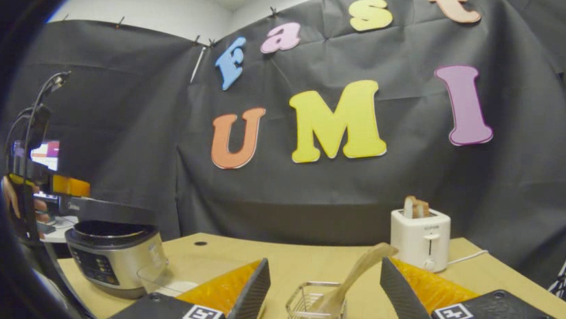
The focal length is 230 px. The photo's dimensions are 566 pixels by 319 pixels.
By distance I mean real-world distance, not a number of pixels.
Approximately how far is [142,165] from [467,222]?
1.519 m

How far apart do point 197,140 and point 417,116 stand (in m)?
1.087

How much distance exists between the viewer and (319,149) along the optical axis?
811mm

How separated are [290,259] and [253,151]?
0.546m

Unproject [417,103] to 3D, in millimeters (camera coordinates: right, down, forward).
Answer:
(423, -220, 618)

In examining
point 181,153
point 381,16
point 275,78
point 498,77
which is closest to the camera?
point 498,77

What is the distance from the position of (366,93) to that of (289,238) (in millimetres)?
683

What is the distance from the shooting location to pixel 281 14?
111.7 cm

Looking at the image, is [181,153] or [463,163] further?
[181,153]

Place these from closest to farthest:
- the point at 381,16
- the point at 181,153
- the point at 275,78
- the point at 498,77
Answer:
the point at 498,77 < the point at 381,16 < the point at 275,78 < the point at 181,153

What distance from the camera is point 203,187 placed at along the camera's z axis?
44.02 inches

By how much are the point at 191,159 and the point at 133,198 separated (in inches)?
16.96

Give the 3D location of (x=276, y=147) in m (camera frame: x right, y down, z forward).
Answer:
(-0.025, -0.056, 0.928)

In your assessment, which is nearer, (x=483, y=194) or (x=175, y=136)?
(x=483, y=194)

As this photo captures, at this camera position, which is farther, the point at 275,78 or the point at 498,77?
the point at 275,78

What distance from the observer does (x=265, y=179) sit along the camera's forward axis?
3.034ft

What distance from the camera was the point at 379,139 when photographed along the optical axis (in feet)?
2.240

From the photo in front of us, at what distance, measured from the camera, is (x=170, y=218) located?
1184mm

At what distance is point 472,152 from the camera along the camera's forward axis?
51.2cm

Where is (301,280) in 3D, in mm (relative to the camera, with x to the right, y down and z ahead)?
(36, 335, 486)

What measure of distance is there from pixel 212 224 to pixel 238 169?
0.370m

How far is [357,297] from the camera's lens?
36.4 cm

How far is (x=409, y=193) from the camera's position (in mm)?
616
